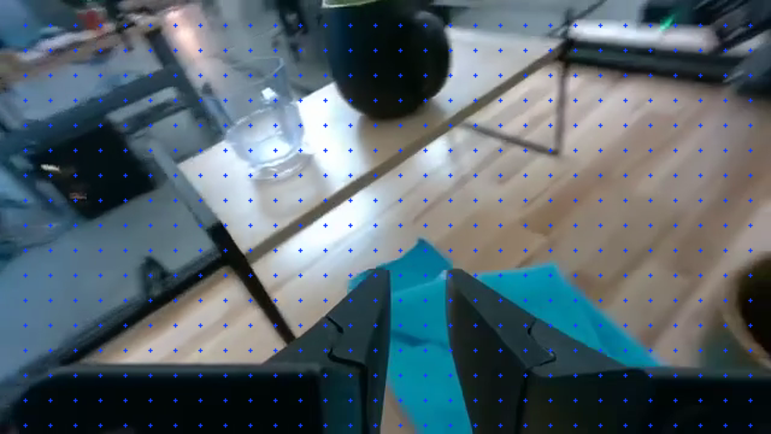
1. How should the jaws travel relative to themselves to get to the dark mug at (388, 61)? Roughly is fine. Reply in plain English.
0 inches left, 3 inches up and 10 inches forward in the hand's frame.
